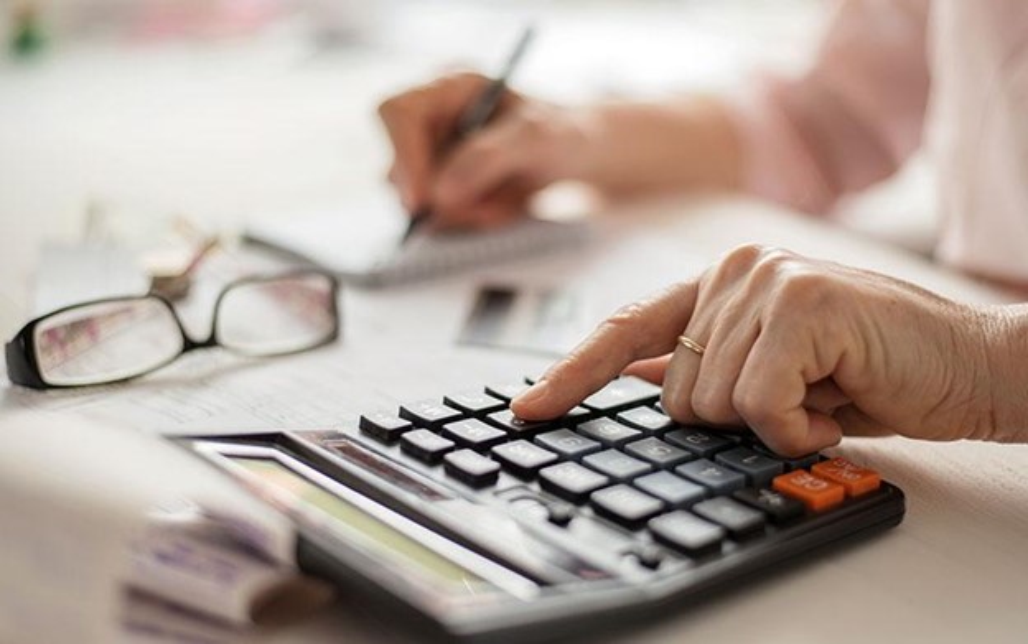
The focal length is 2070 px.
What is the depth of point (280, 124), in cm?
111.8
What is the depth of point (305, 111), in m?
1.149
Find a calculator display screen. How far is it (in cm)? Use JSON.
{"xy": [366, 529], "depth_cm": 62.3}
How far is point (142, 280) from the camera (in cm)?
82.8
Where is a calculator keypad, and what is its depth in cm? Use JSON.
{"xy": [621, 466], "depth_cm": 65.2}
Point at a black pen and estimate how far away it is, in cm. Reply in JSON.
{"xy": [478, 116], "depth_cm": 93.5}
